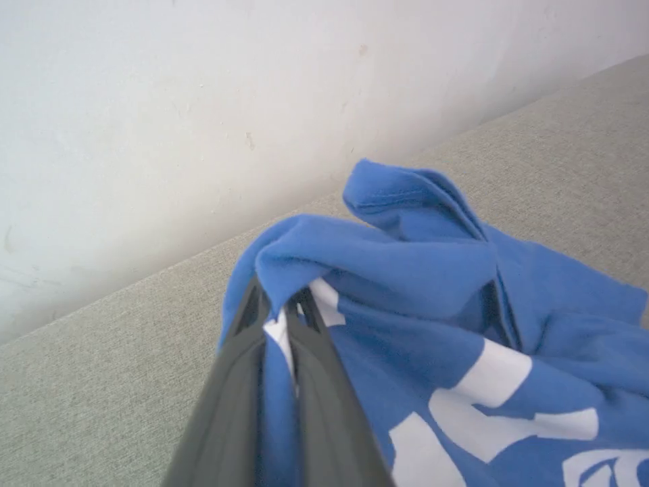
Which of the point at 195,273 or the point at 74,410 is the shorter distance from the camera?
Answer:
The point at 74,410.
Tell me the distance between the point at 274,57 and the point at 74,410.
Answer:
26.3 cm.
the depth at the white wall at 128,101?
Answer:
22.2 cm.
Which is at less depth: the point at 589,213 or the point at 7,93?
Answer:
The point at 7,93.
